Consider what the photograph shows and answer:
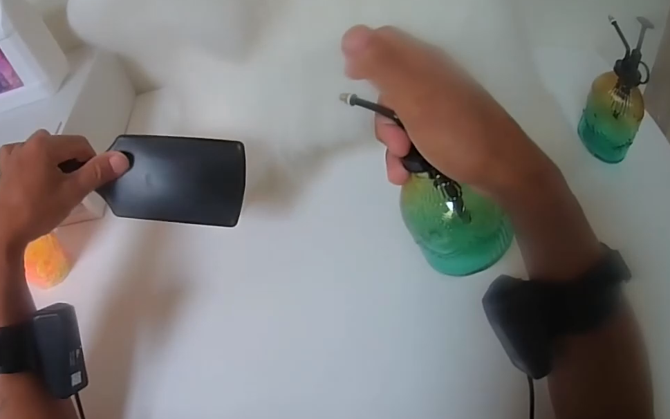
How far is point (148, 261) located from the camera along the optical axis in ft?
1.36

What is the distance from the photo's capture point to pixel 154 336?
14.33 inches

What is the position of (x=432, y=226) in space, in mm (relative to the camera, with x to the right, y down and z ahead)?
(67, 10, 288)

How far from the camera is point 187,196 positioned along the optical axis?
0.33 m

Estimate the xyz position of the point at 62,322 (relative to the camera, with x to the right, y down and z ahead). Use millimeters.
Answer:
(-190, 76, 247)

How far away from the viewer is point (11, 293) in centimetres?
23.7

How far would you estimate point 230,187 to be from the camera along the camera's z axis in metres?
0.34

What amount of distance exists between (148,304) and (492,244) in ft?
1.05

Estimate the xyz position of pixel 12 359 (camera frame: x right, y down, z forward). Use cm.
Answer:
(-23.1, 10.5, 22.8)

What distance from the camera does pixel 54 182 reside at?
0.27 meters

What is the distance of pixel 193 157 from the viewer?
332mm

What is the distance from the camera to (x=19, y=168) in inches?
9.79

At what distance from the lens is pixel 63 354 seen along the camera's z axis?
9.63 inches
